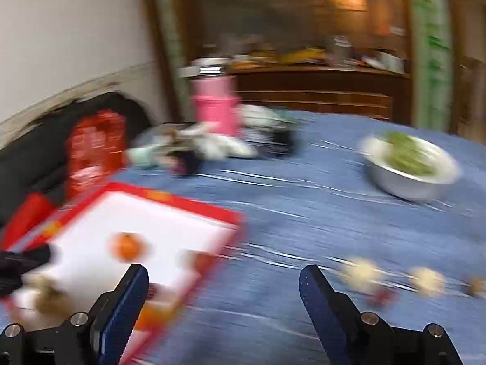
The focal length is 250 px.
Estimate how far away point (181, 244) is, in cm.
29.1
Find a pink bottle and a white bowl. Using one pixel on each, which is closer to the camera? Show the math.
Pink bottle: pixel (216, 100), depth ≈ 47.6 cm
White bowl: pixel (411, 187), depth ≈ 26.1 cm
Compare the depths: 26.1 < 47.6
Closer to the camera: white bowl
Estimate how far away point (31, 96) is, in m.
1.021
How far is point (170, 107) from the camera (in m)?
1.696
